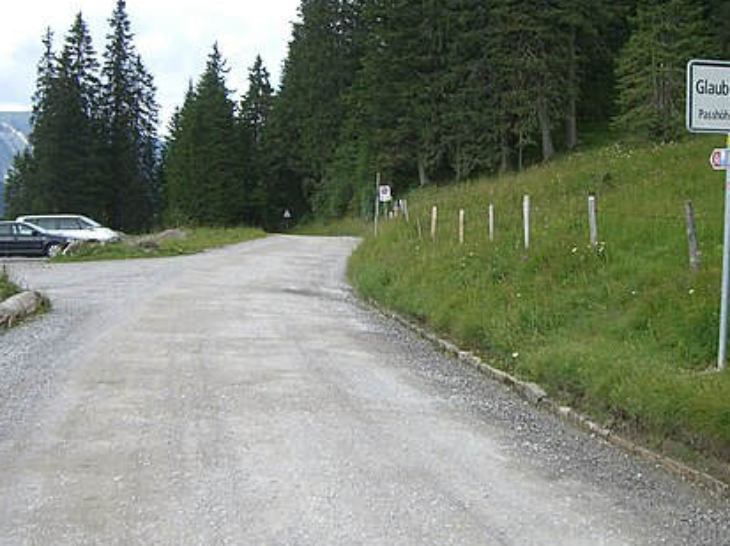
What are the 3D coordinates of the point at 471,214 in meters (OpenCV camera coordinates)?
(2.82, -1.55, 22.49)

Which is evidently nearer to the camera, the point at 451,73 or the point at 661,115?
the point at 661,115

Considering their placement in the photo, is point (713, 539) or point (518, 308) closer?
point (713, 539)

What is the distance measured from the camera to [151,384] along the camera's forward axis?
30.5 ft

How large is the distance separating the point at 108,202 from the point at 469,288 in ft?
209

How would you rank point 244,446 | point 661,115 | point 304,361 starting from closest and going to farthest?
point 244,446 < point 304,361 < point 661,115

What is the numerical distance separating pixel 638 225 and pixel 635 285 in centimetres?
334

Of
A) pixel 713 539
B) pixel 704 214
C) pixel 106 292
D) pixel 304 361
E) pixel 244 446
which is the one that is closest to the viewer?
pixel 713 539

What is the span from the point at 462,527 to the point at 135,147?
75.6m

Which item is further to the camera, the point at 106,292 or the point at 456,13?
the point at 456,13

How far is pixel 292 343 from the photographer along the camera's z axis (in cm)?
1228

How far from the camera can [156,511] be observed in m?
5.39

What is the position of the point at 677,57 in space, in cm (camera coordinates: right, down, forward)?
(1272, -876, 3348)

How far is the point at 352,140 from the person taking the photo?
6027 cm

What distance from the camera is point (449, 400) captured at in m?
8.94

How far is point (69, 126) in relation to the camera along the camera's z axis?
69.6 meters

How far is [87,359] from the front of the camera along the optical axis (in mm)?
10888

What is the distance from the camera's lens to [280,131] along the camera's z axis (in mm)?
76721

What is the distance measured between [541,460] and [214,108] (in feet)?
231

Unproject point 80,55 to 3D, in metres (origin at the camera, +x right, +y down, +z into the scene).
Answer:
(-24.13, -18.54, 73.42)

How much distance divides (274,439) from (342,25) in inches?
2405

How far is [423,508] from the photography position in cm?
548

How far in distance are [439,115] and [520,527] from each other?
140ft
